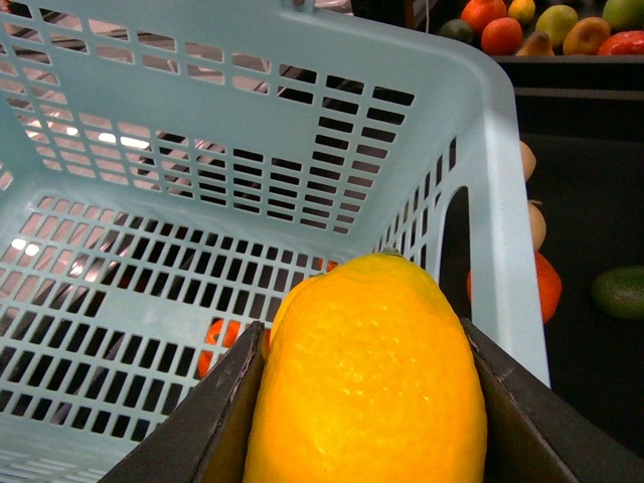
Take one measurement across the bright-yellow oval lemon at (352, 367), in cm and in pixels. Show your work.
Real span ≈ 4.2 cm
Edge pixels: (266, 367), (475, 367)
Span in the image = 475 - 266 = 209 px
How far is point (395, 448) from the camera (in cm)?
6.6
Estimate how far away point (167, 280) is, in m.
0.340
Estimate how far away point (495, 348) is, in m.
0.081
